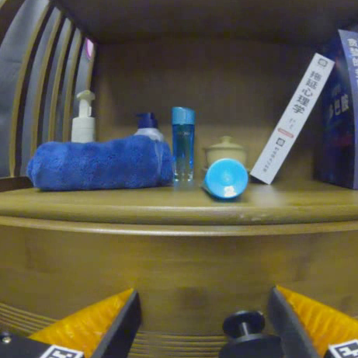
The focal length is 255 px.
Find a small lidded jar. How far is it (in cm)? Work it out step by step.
Position in the image: (224, 151)
Edges: (204, 152), (244, 149)
Size in the image = √((244 - 204)² + (152 - 149)²) = 40 px
Actual size ≈ 6.5 cm
Depth = focal length × actual size / size in the image = 255 × 6.5 / 40 = 41.4 cm
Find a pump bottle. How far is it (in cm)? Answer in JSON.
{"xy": [82, 118], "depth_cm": 38.8}
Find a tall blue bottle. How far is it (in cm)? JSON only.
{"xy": [183, 144], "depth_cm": 42.0}
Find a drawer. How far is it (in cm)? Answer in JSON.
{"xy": [207, 273], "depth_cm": 14.9}
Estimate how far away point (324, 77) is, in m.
0.304
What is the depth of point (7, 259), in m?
0.146
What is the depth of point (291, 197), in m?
0.202
